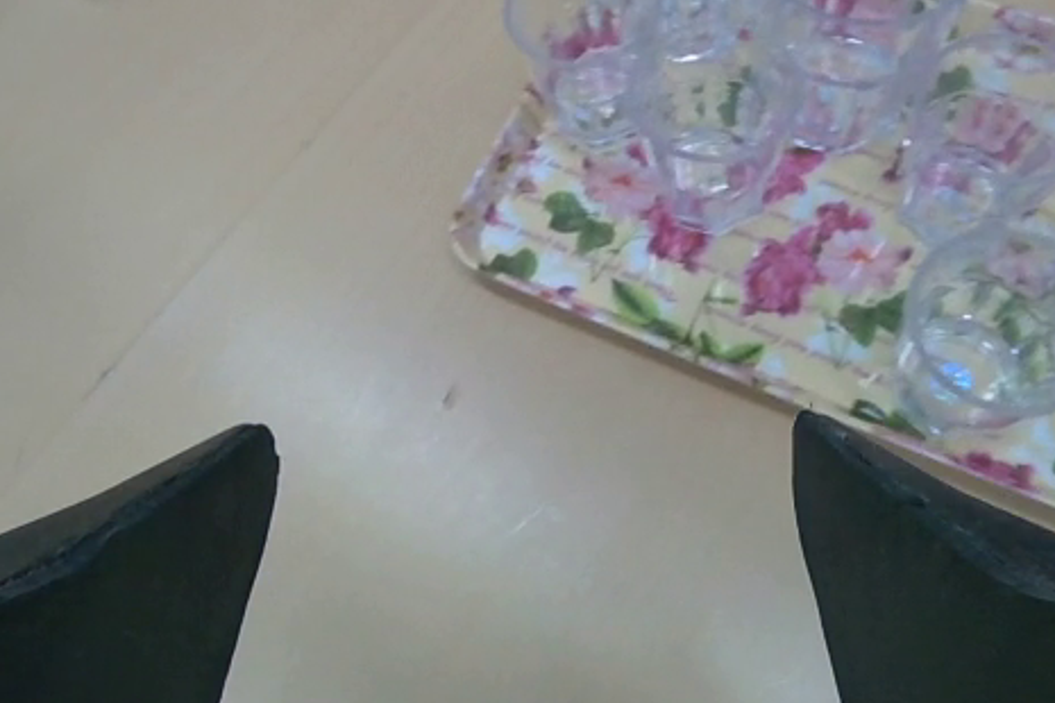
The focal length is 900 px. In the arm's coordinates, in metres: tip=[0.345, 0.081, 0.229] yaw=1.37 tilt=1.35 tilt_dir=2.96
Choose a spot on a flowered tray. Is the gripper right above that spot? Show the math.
Flowered tray: at (788, 305)
Going straight down, the gripper lands at: (602, 627)
Offset right in the image ≈ 0.080 m
Offset up in the image ≈ 0.122 m
Image right, in the arm's axes = (cos(yaw), sin(yaw)) = (cos(1.37), sin(1.37)) = (0.199, 0.980)
Image up, in the arm's axes = (-sin(yaw), cos(yaw)) = (-0.980, 0.199)
Move = offset right * image right + offset up * image up = 0.080 * (0.199, 0.980) + 0.122 * (-0.980, 0.199) = (-0.104, 0.103) m
Target = tip + move = (0.345, 0.081) + (-0.104, 0.103) = (0.241, 0.184) m
Length of the move = sqrt((-0.104)^2 + 0.103^2) = 0.146 m
Lined up (within 0.02 m)? 0.146 >= 0.02, so no
